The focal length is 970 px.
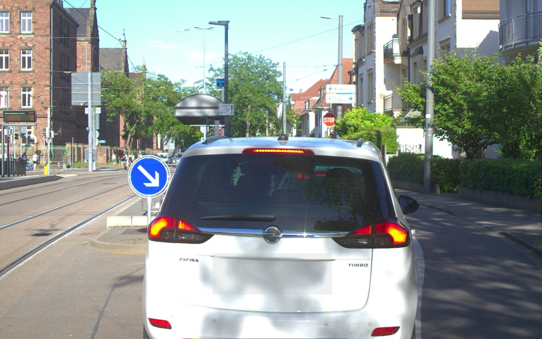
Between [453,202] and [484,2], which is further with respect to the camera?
[484,2]

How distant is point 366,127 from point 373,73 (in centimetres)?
1478

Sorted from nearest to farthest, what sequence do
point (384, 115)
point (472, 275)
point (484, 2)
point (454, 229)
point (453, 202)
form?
point (472, 275) < point (454, 229) < point (453, 202) < point (484, 2) < point (384, 115)

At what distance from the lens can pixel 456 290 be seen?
1132 cm

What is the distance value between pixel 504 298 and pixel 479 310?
896 millimetres

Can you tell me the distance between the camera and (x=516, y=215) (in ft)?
77.8

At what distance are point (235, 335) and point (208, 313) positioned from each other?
237mm

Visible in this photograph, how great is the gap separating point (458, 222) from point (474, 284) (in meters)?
10.4

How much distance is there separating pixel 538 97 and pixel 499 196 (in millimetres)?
2985

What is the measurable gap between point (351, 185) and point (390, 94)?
6167 centimetres

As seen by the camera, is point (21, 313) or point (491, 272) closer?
point (21, 313)

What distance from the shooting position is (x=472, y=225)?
21077 millimetres

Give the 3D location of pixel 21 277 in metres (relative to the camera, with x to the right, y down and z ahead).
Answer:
(-3.00, 1.34, 11.74)

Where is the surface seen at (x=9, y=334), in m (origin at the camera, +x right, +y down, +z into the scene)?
(-2.18, 1.41, 8.14)

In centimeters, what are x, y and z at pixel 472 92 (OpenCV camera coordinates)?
(632, -227, 3002)

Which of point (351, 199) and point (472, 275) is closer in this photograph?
point (351, 199)

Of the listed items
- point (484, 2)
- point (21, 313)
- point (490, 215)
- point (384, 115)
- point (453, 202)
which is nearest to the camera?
point (21, 313)

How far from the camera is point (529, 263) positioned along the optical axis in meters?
14.1

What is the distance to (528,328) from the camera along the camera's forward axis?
8.84 m

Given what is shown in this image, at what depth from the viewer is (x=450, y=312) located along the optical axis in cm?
967

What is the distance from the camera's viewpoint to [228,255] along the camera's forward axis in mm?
5863

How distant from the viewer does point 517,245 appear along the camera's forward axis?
16.9 metres

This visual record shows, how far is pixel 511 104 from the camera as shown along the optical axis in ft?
96.0
